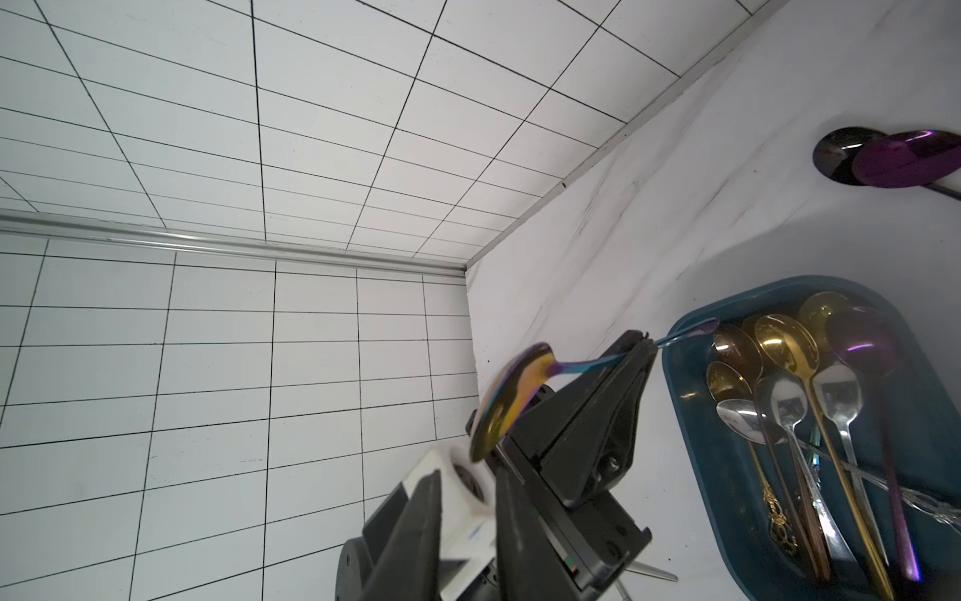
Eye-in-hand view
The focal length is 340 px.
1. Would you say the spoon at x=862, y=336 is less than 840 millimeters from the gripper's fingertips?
Yes.
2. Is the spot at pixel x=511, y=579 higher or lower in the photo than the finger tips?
Lower.
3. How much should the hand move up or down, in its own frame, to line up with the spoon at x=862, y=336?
Down: 48 millimeters.
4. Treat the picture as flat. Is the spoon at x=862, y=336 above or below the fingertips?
Above.
